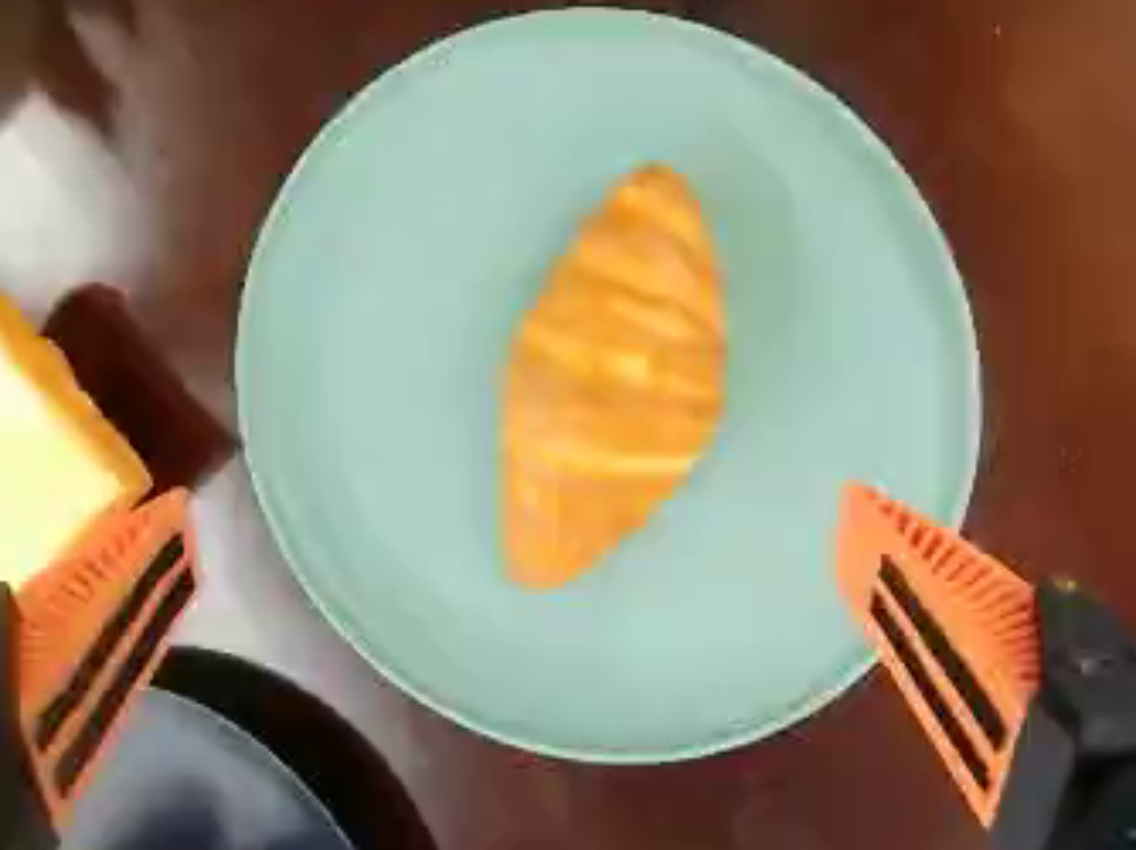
In the photo, does the green plate at pixel <420, 226> lie right or left of the orange croissant?
Answer: left
To land on the orange croissant, should the green plate at pixel <420, 226> move up or down on screen?
Answer: down
Does the orange croissant have a width below 0.03 metres?
Answer: No
